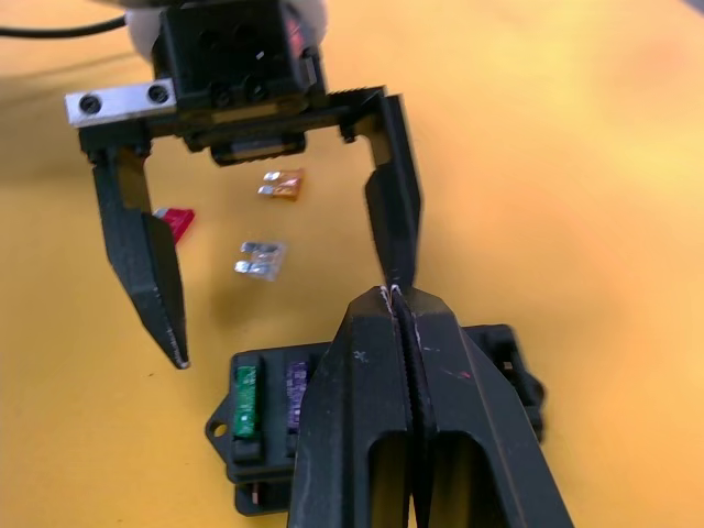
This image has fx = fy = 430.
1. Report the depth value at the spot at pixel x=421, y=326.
The spot at pixel x=421, y=326 sits 7.2 cm from the camera.
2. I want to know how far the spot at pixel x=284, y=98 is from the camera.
The depth of the spot at pixel x=284, y=98 is 12.3 cm.
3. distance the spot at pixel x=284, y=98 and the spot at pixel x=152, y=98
The straight-line distance between the spot at pixel x=284, y=98 and the spot at pixel x=152, y=98 is 3.9 cm.
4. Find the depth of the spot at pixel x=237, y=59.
The distance between the lens and the spot at pixel x=237, y=59 is 11.7 cm.
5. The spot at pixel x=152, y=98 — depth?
The distance between the lens and the spot at pixel x=152, y=98 is 12.6 cm.
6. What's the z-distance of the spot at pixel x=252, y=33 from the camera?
Along the camera's viewing axis, the spot at pixel x=252, y=33 is 11.7 cm out.
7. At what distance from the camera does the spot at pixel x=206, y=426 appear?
In this image, the depth of the spot at pixel x=206, y=426 is roughly 13.5 cm.
